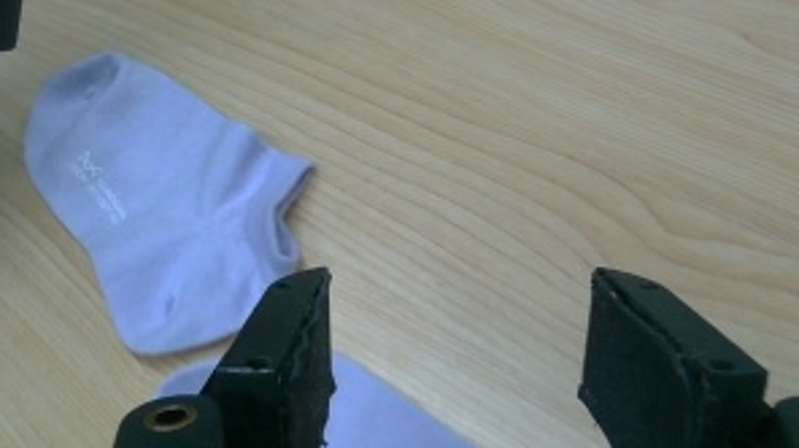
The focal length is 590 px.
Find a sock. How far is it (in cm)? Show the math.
Position in the image: (168, 190)
Edge pixels: (78, 240), (257, 140)
Size in the image = sqrt((257 - 78)^2 + (240 - 140)^2) = 205 px
Real size: about 8.4 cm
Distance from the camera = focal length * real size / size in the image = 590 * 8.4 / 205 = 24.2 cm
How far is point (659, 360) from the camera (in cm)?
7.8
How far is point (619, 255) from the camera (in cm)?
19.9
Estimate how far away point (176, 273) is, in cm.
22.0
